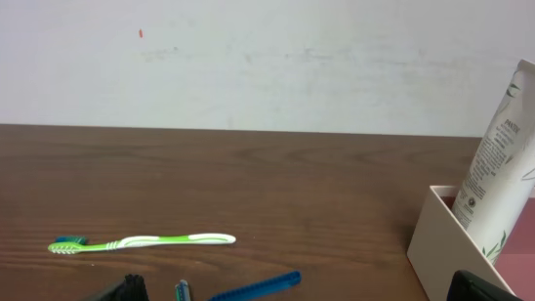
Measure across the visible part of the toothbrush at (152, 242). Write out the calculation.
True size ≈ 19.3 cm
Endpoints: (49, 245), (234, 241)
Size in the image = √((234 - 49)² + (245 - 241)²) = 185 px
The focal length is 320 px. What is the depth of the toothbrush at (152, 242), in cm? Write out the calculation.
Distance from the camera = focal length · true size / size in the image = 320 · 19.3 / 185 = 33.4 cm
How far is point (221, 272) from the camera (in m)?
0.32
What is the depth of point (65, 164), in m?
0.47
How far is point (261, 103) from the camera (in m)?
0.59
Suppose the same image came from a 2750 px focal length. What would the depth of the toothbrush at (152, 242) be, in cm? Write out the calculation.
Distance from the camera = focal length · true size / size in the image = 2750 · 19.3 / 185 = 286.9 cm
